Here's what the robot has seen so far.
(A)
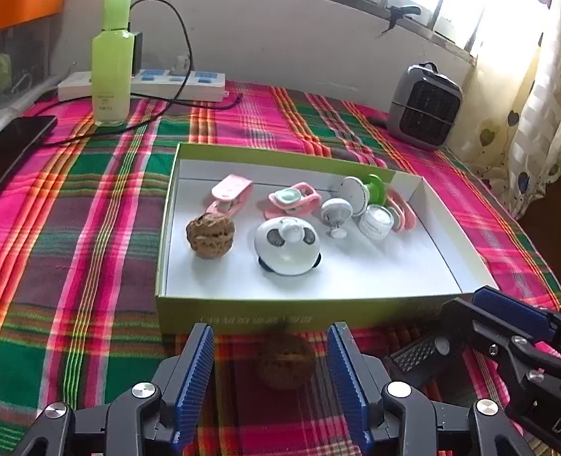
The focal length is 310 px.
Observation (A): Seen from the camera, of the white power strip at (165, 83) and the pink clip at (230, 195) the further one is the white power strip.
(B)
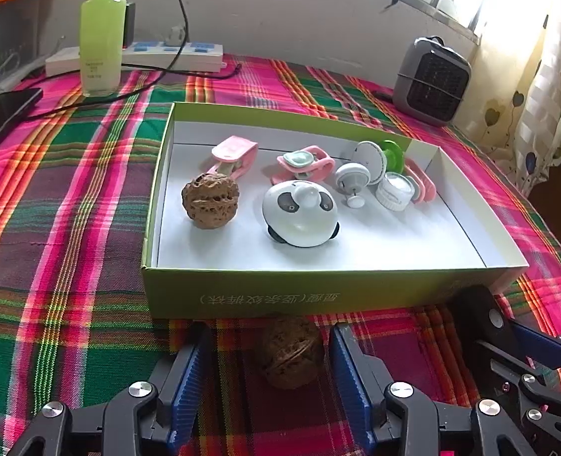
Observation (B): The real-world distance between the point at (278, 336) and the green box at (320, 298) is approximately 1 inch.
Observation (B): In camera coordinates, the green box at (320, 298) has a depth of 5 inches.
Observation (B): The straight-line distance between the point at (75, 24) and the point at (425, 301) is 27 inches.
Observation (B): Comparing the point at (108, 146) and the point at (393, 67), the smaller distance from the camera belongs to the point at (108, 146).
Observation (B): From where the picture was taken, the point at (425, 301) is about 6 inches away.
